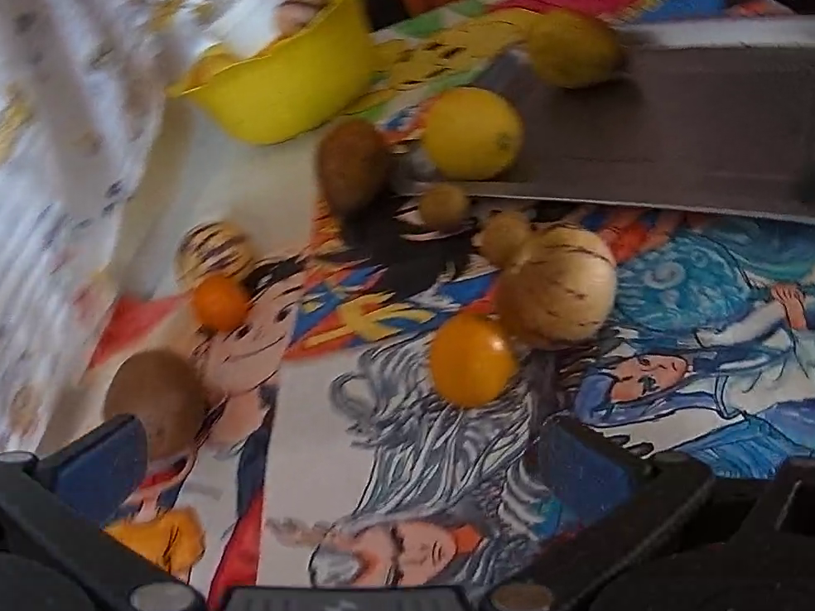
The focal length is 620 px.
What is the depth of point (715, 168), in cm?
25.6
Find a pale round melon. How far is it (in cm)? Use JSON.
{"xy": [558, 287], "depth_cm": 20.6}
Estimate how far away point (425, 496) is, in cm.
20.6
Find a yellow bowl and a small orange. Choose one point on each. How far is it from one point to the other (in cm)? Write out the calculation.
Yellow bowl: pixel (289, 87), depth ~ 51.1 cm
Small orange: pixel (220, 300), depth ~ 35.3 cm
Difference in the image plane ~ 17.7 cm
Depth difference = 51.1 - 35.3 = 15.8 cm
Total distance = sqrt(difference in the image plane**2 + depth difference**2) = sqrt(17.7**2 + 15.8**2) = 23.7 cm
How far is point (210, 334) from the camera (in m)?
0.377
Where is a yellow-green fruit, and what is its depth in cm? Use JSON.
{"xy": [575, 50], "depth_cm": 34.9}
